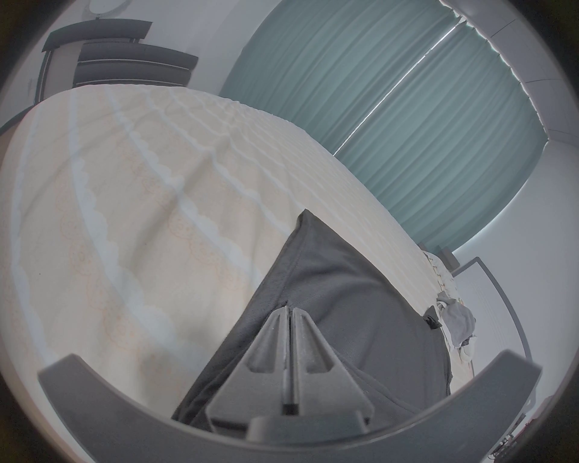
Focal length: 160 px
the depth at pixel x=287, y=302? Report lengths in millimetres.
about 117 mm

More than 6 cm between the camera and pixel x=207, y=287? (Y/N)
Y

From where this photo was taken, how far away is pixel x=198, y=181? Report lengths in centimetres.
about 15.0 cm

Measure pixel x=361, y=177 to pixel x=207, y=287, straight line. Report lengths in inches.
about 63.8 in

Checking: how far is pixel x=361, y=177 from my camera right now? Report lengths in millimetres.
about 1404 mm

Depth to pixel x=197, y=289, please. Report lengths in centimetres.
about 9.4 cm

